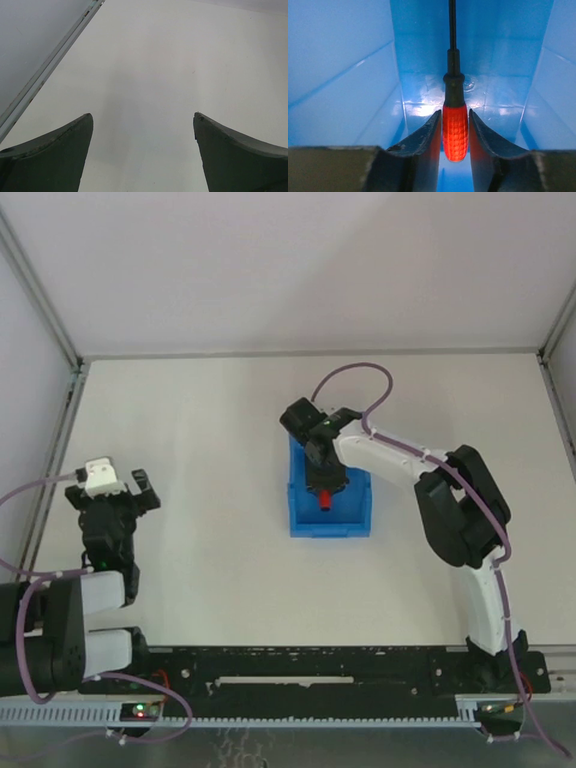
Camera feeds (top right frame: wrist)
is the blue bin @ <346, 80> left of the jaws Yep.
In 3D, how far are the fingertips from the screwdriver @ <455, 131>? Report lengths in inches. 0.7
